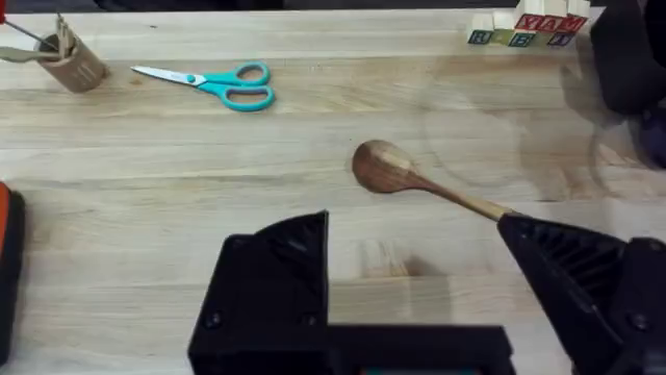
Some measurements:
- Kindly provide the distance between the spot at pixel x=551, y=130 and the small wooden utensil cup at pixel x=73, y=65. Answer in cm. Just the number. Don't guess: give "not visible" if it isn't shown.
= 64.7
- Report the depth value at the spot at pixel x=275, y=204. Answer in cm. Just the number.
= 48.8
